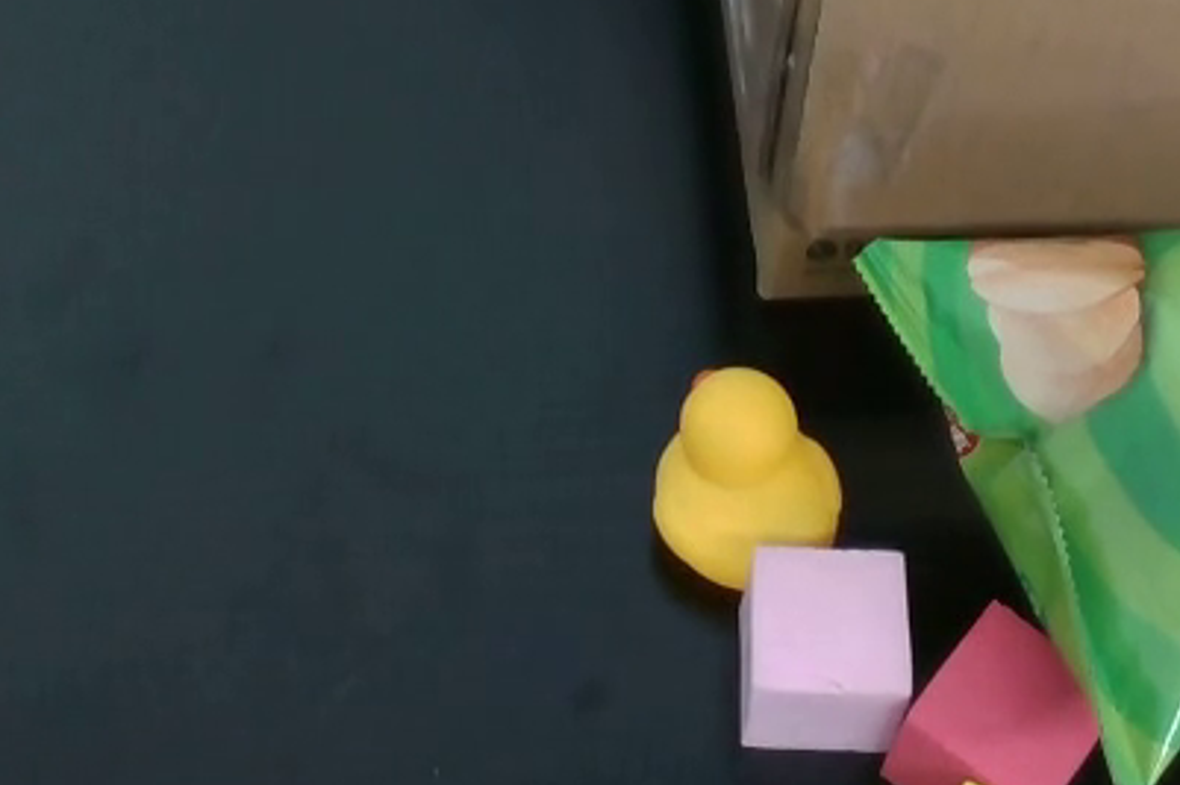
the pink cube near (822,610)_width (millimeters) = 38
